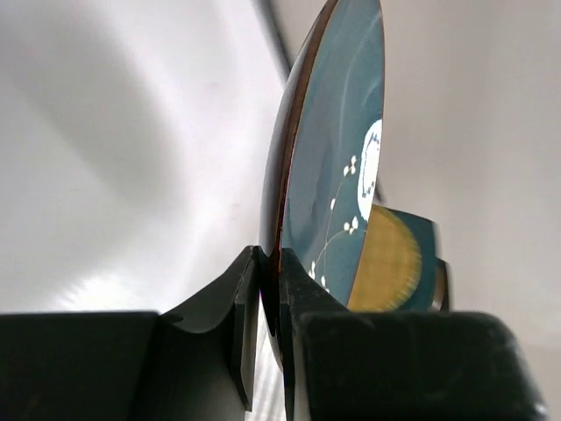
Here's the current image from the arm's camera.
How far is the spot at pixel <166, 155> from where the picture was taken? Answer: It's roughly 318mm from the lens.
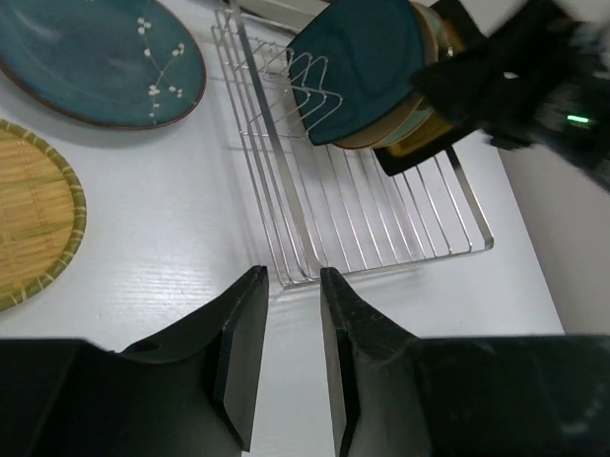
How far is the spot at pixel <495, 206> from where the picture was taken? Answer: It's roughly 790mm from the lens.
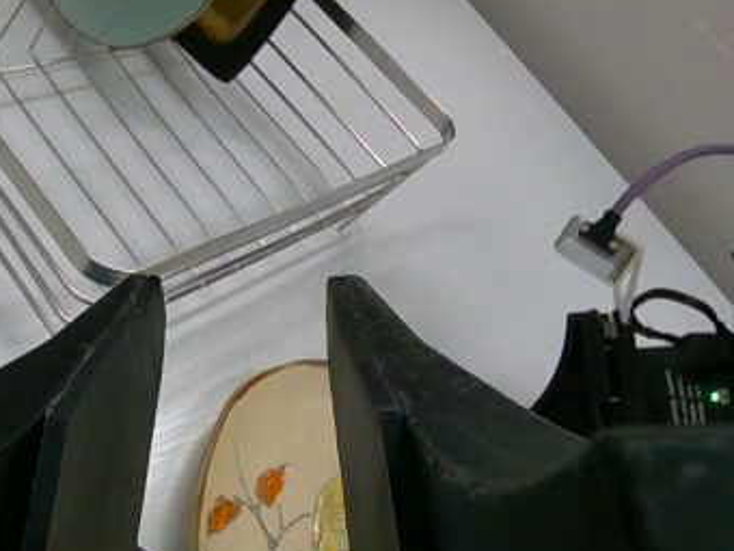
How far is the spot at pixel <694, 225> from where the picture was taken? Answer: It's roughly 904mm from the lens.
